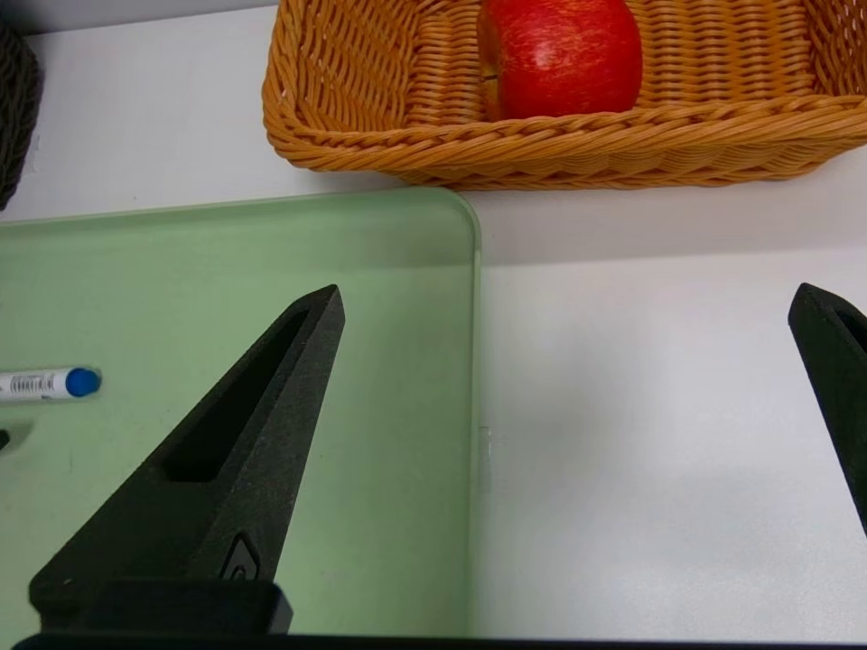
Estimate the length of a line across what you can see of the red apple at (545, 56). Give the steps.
Real size ≈ 7.2 cm
Opposite edges: (482, 60), (640, 51)
Size in pixels = √((640 - 482)² + (60 - 51)²) = 158 px
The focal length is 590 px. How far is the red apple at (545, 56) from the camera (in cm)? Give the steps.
Distance from the camera = focal length × real size / size in pixels = 590 × 7.2 / 158 = 26.9 cm
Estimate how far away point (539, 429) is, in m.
0.280
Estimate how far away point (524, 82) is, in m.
0.250
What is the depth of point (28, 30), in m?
0.423
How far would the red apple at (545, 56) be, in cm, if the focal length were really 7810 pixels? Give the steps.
Distance from the camera = focal length × real size / size in pixels = 7810 × 7.2 / 158 = 355.9 cm
